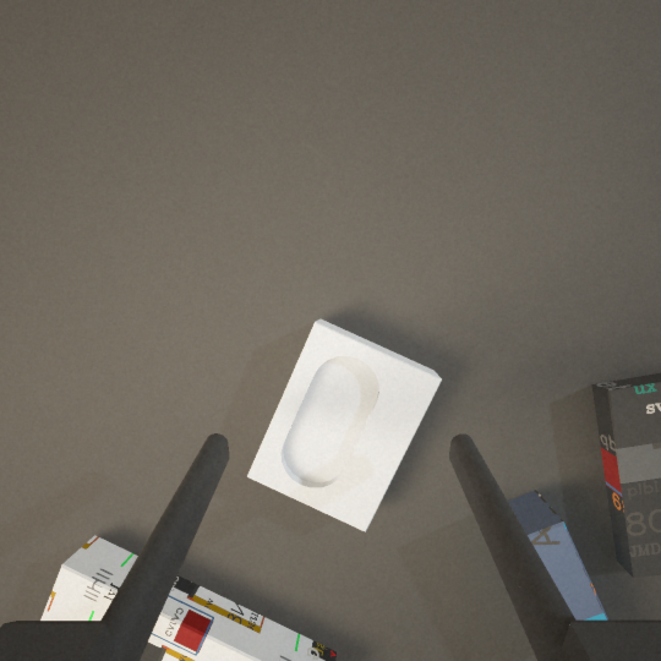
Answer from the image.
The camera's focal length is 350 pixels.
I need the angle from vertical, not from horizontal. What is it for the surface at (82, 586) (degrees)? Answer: 90°
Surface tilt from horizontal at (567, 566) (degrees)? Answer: 0°
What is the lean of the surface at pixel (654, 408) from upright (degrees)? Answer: 90°
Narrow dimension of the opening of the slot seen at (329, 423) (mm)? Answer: 28 millimetres
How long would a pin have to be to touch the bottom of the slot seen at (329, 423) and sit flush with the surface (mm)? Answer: 4 millimetres
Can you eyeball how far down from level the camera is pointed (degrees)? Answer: 82°
